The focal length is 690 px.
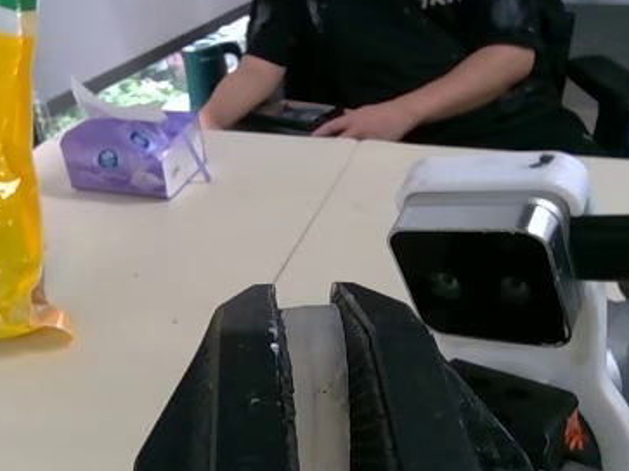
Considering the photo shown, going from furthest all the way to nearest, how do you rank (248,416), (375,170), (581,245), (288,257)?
(375,170) → (288,257) → (581,245) → (248,416)

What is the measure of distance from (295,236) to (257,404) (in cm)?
54.4

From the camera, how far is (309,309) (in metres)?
0.096

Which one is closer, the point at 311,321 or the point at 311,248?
the point at 311,321

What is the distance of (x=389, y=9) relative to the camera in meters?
1.120

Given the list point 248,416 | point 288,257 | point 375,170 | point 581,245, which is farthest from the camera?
point 375,170

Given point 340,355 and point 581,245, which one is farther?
point 581,245

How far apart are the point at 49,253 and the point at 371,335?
1.824ft

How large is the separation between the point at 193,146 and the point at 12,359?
32.5 centimetres

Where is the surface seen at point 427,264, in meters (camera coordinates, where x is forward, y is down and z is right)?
(0.190, 0.008, 0.030)

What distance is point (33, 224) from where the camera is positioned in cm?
46.7

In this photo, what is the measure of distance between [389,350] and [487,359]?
132mm

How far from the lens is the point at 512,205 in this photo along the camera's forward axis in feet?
0.572

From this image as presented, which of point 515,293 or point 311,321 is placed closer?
point 311,321

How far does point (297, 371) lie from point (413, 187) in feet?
0.357

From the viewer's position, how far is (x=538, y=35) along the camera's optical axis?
3.699 feet

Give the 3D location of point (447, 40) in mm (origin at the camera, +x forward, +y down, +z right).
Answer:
(1125, -310, 209)

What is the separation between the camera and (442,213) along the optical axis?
0.182 meters

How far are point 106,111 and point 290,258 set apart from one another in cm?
25.5

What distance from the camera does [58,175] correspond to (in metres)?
0.727

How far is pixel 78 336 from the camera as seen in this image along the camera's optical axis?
0.476 m

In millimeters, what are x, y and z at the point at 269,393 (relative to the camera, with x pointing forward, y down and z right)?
(70, 16, -5)

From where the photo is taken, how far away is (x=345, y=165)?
74.2cm
